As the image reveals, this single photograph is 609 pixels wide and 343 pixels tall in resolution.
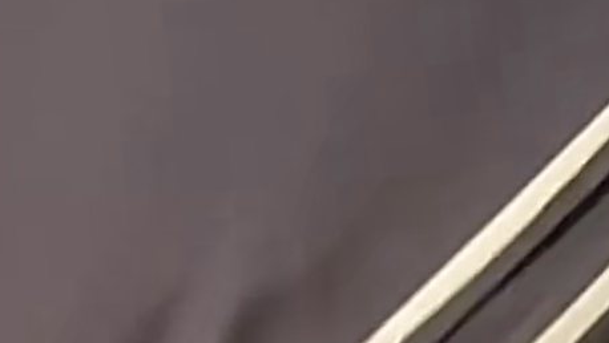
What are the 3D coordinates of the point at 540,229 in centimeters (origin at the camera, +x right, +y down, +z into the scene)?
(6.7, 1.6, 28.1)

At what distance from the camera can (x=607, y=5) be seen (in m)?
0.30

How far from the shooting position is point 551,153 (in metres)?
0.29

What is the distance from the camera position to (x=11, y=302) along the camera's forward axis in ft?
0.95

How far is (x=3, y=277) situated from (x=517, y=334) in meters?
0.15

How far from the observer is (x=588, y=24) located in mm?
303

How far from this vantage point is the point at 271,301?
282mm

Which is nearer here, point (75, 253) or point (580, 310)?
point (580, 310)

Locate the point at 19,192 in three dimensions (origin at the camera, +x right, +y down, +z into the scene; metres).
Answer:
(-0.083, 0.006, 0.304)

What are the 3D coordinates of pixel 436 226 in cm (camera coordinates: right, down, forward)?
(3.8, 1.6, 28.9)

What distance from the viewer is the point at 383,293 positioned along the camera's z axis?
28.1 cm

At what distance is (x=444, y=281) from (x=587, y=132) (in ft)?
0.20

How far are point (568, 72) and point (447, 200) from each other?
54mm

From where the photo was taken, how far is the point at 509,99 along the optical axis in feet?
0.99

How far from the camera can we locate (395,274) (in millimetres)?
283

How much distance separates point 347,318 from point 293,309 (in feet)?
0.05

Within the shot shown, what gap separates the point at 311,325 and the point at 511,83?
96 mm

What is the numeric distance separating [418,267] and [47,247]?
0.350 ft

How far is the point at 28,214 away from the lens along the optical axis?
0.30m
